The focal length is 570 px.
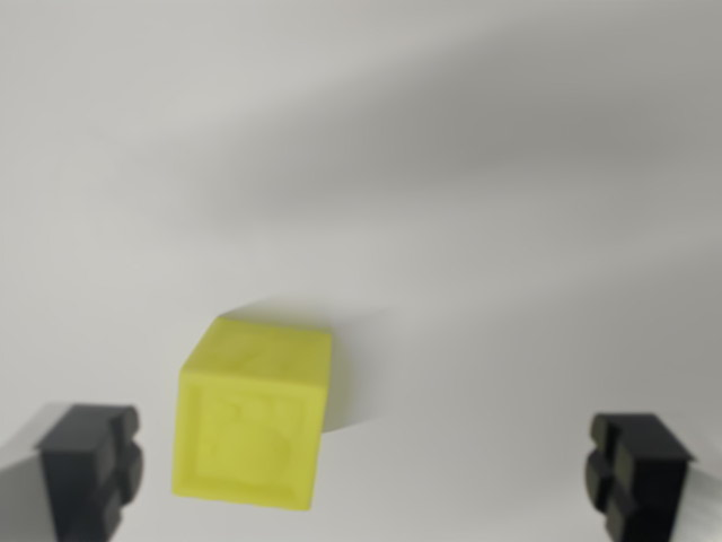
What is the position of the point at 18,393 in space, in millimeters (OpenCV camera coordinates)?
(-162, 56, 266)

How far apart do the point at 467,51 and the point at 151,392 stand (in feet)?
0.665

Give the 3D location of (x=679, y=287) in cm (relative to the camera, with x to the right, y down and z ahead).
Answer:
(13.5, 0.6, 25.1)

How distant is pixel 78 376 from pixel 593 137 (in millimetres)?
248

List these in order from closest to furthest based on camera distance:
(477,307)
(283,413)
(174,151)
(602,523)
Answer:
(283,413) < (174,151) < (477,307) < (602,523)

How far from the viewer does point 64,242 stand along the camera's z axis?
0.246 metres

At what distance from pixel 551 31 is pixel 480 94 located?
35 mm

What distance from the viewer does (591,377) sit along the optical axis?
0.263 meters

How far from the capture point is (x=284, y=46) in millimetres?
224

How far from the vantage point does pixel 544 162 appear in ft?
0.775

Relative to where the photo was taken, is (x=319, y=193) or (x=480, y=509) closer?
(x=319, y=193)

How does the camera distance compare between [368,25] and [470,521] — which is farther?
[470,521]

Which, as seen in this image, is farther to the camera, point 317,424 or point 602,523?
point 602,523

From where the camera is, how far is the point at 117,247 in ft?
0.810

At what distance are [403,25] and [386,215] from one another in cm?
7.4

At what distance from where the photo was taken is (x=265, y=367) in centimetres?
21.8

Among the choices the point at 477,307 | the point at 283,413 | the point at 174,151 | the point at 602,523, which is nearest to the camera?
the point at 283,413

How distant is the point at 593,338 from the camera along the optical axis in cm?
25.8

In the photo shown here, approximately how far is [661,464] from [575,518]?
0.215 m

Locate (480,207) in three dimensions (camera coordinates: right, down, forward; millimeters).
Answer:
(47, -28, 242)

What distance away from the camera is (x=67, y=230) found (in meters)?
0.245

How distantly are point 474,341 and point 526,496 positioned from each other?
0.085 m

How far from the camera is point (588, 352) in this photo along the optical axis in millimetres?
260
